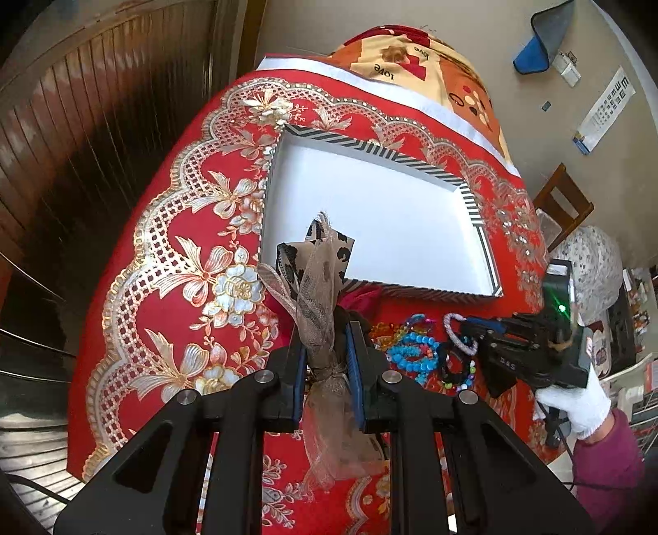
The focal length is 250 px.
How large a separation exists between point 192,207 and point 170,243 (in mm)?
52

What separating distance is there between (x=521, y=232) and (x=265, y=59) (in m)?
0.698

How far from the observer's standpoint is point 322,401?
11.1cm

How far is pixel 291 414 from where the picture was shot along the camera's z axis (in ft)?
0.217

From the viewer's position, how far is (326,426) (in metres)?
0.108

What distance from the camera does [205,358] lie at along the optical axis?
0.203 metres

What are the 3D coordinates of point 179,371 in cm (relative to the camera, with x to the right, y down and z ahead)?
(-13.2, 9.2, 19.0)

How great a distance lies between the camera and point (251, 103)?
36.3 centimetres

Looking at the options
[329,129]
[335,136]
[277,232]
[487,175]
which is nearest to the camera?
[277,232]

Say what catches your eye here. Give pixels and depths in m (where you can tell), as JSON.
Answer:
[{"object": "bracelet", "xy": [454, 325]}, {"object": "wooden chair", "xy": [563, 197]}, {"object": "striped tray", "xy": [472, 207], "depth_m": 0.372}, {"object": "leopard-print mesh hair bow", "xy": [318, 284]}]

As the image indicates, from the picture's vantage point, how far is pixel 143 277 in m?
0.211

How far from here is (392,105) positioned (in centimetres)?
42.4

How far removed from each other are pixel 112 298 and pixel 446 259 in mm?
421

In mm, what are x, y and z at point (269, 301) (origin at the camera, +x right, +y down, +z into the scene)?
(-55, 31, 243)

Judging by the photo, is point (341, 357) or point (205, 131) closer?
point (341, 357)

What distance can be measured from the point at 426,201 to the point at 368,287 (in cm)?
22.2

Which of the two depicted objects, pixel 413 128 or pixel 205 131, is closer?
pixel 205 131

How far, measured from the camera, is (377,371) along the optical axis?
3.32 inches
